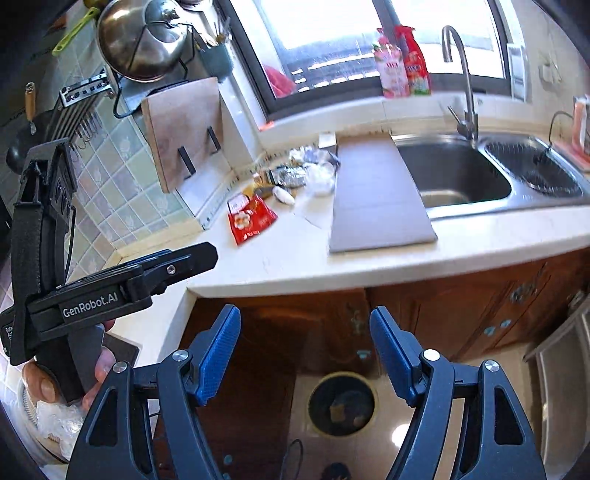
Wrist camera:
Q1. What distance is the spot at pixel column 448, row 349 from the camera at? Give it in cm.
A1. Somewhere near 62.0 cm.

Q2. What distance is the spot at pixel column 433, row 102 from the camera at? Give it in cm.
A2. Somewhere near 56.8 cm.

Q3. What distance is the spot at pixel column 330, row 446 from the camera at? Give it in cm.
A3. Somewhere near 69.7 cm.

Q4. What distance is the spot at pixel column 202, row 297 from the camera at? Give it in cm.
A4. Somewhere near 44.4 cm.

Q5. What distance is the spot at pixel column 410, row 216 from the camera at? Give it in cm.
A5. Somewhere near 35.8 cm.

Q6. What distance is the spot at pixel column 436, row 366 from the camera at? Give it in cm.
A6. Somewhere near 6.5 cm.

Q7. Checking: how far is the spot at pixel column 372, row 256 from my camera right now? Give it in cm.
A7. I'd estimate 33.7 cm.

